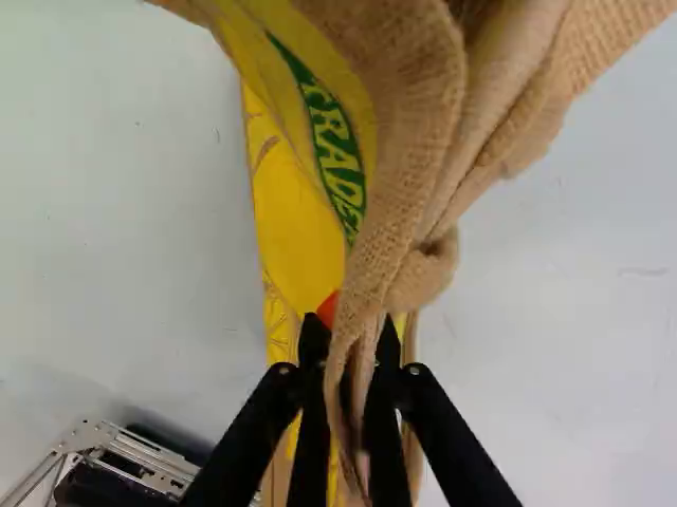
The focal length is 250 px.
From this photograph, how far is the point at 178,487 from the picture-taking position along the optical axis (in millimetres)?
410

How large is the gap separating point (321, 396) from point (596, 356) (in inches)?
20.45

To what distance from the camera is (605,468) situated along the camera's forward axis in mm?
508

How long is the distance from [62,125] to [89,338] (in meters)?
0.31

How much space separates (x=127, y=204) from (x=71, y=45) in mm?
181

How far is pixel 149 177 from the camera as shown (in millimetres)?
311

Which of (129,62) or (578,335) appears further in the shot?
(578,335)

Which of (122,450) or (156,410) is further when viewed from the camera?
(156,410)

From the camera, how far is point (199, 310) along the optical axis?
0.37 m

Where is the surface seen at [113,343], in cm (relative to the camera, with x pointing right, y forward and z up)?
(-37.2, 39.4, -12.6)

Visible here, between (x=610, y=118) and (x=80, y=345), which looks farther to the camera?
(x=80, y=345)

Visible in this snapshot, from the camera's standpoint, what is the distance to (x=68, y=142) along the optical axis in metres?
0.30

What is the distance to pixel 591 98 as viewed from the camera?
0.930 feet

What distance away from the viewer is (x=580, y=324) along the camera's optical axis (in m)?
0.39

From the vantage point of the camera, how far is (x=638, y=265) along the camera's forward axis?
353mm

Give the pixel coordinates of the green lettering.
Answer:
(333, 148)

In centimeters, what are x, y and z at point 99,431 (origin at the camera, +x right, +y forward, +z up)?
(-38.9, 38.1, -26.2)

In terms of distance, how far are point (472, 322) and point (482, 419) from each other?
0.690ft
